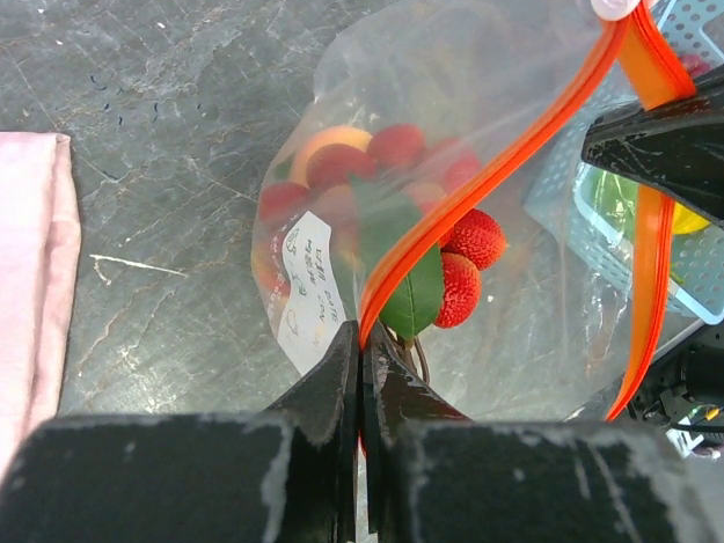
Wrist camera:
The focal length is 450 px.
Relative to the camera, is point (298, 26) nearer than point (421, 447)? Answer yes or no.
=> No
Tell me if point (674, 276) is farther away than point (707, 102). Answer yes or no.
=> Yes
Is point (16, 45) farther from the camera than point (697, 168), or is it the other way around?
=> Point (16, 45)
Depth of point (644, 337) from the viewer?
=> ~0.181 m
